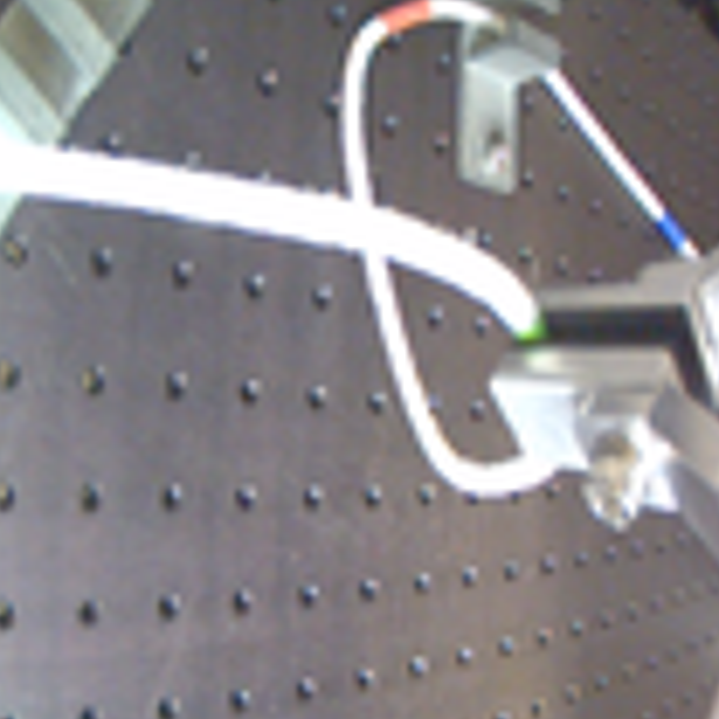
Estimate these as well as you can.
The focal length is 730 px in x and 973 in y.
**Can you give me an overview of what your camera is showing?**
I see a dark panel covered in rows of small holes, with white cable-like strands in front of it. A thick white strand comes in from the left and a thinner one curves around it, and both lead towards metal parts on the right. There is also a small metal bracket near the top, and the picture is rather blurry.

**Okay, the fixture seen at [508, 86] versus the surface at [286, 639]: which one's closer to the camera?**
Should be the surface at [286, 639].

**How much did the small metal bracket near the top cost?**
I can't tell from the photo.

**distance camera the surface at [556, 660]**
It's 306 millimeters away.

**the depth at the surface at [494, 321]?**
Maybe 284 millimeters.

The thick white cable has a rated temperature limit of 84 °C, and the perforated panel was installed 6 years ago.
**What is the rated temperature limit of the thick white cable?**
The thick white cable's rated temperature limit is 84 °C.

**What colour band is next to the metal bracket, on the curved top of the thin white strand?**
A red-orange band.

